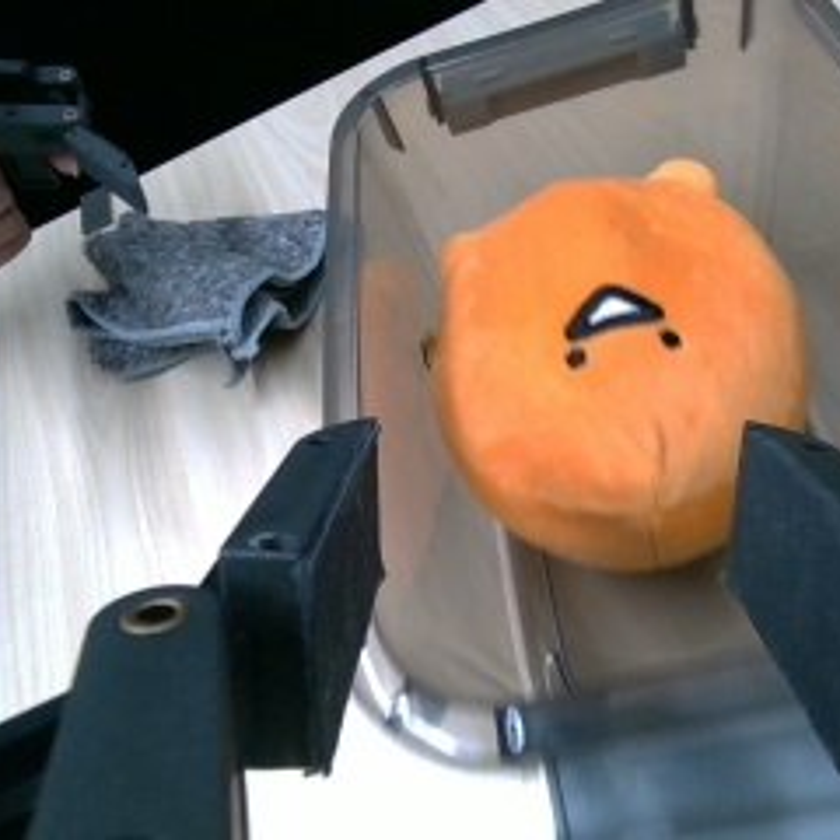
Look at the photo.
how wide the plush is?
112 millimeters.
Let me know the depth of the plush.
209 millimeters.
